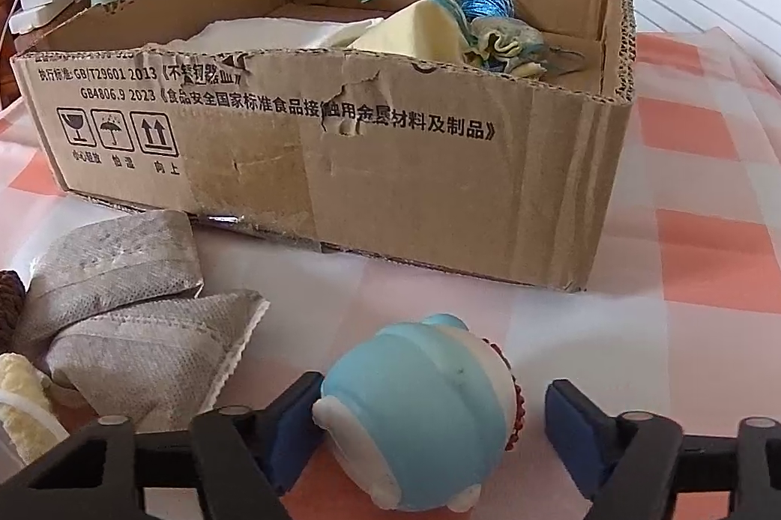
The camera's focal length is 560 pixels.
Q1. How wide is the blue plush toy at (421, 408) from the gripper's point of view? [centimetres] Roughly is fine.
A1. 4 cm

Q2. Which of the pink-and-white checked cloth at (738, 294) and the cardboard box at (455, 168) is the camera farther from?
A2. the pink-and-white checked cloth

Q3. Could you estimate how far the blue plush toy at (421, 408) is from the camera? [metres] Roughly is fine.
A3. 0.12 m

